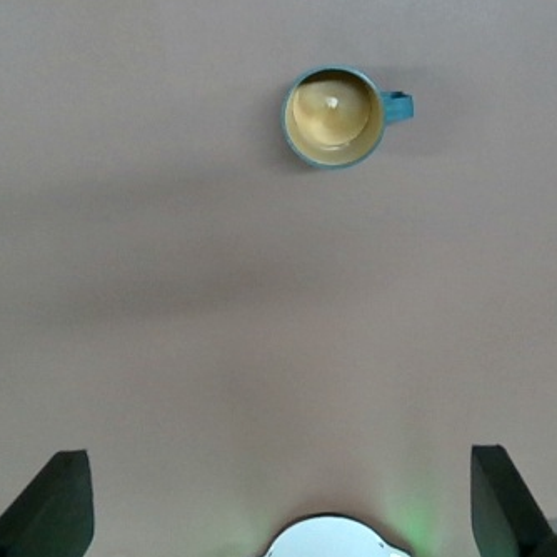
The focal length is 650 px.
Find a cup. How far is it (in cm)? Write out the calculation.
Pixel: (337, 112)
Opposite edges: (294, 151), (373, 81)
Span in the image = sqrt((373 - 294)**2 + (151 - 81)**2) = 106 px
Real span ~ 9.3 cm
Distance = focal length * real span / span in the image = 650 * 9.3 / 106 = 57.0 cm
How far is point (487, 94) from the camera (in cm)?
59.2
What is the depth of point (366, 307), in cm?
65.0
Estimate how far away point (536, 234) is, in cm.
62.8
